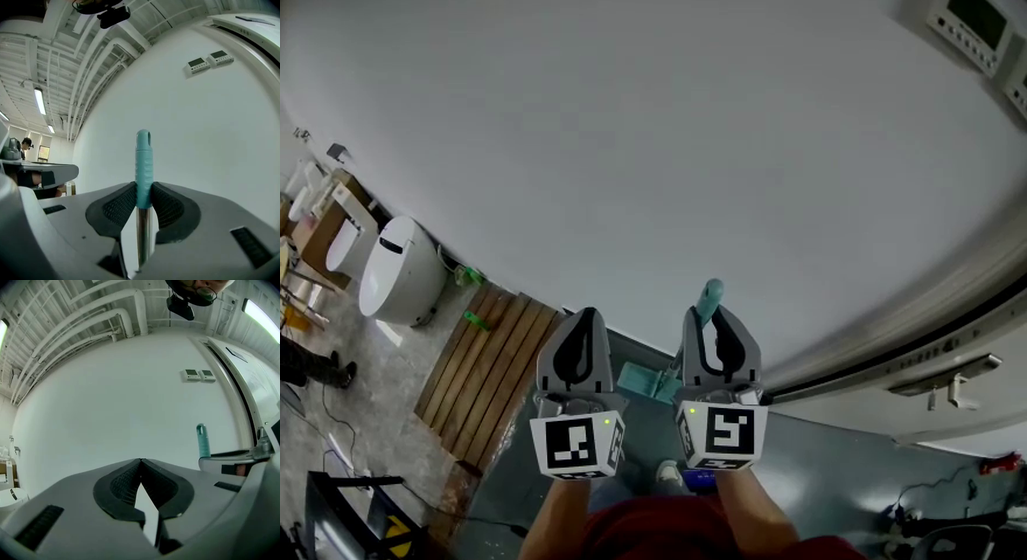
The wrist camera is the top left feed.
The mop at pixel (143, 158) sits 10 cm from the camera.
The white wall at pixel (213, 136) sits 18 cm from the camera.
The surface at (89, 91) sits 158 cm from the camera.
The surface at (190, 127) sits 24 cm from the camera.
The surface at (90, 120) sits 153 cm from the camera.
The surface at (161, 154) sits 29 cm from the camera.
